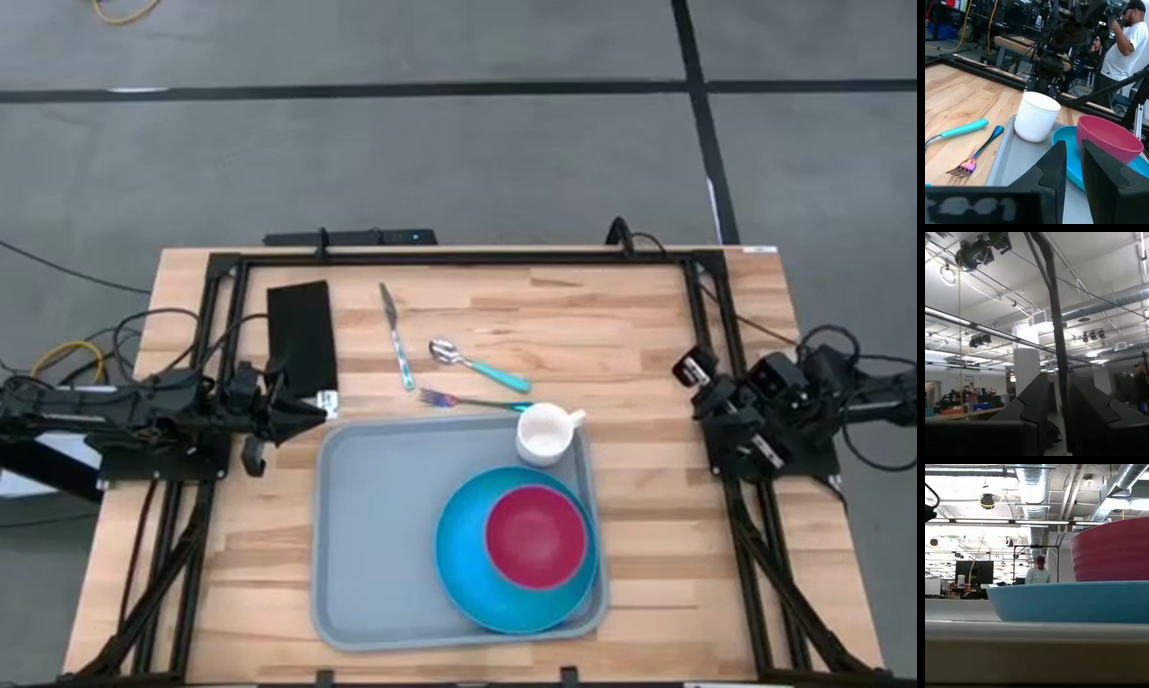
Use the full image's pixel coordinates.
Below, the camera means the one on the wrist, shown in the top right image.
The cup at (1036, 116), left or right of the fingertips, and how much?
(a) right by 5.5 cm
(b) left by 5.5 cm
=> b
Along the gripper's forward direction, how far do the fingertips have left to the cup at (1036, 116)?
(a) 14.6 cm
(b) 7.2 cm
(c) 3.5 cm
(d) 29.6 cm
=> d
